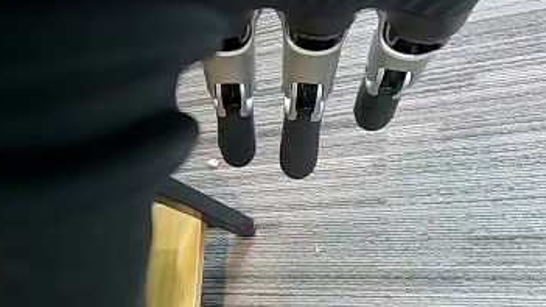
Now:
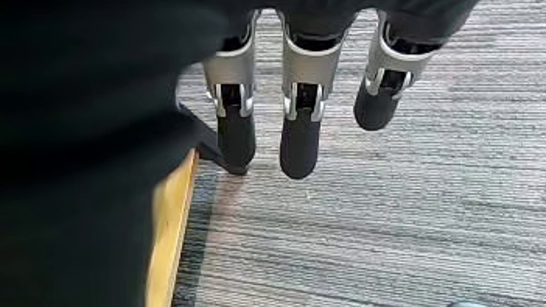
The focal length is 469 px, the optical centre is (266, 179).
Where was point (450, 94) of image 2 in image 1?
[440, 134]
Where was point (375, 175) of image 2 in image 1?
[379, 221]
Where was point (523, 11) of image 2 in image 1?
[498, 48]
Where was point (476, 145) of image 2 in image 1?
[473, 181]
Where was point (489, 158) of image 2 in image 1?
[488, 191]
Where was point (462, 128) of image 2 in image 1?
[457, 166]
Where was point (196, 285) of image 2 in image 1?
out of view
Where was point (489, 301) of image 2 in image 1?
out of view
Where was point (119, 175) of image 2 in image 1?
on the gripper
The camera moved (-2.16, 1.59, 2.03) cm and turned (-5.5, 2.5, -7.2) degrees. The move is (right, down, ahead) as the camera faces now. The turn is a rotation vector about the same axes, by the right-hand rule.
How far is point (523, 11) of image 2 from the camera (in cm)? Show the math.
In image 1: (498, 48)
Lens distortion: small
With the camera's turn undone = (498, 48) rotated by (5.5, -2.5, 7.2) degrees = (497, 31)
Parallax in x = 497 - 523 = -26 px
Pixels from centre = 497 - 266 = 231 px
Depth = (focal length * move right - pixels from centre * move ahead) / parallax = (469 * (-2.16) - 231 * 2.03) / (-26) = (-1013.04 - 468.93) / (-26) = -1481.97 / (-26) = 57.0 cm
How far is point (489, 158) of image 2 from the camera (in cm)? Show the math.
In image 1: (488, 191)
Lens distortion: small
With the camera's turn undone = (488, 191) rotated by (5.5, -2.5, 7.2) degrees = (463, 172)
Parallax in x = 463 - 489 = -26 px
Pixels from centre = 463 - 266 = 197 px
Depth = (focal length * move right - pixels from centre * move ahead) / parallax = (469 * (-2.16) - 197 * 2.03) / (-26) = (-1013.04 - 399.91) / (-26) = -1412.95 / (-26) = 54.3 cm
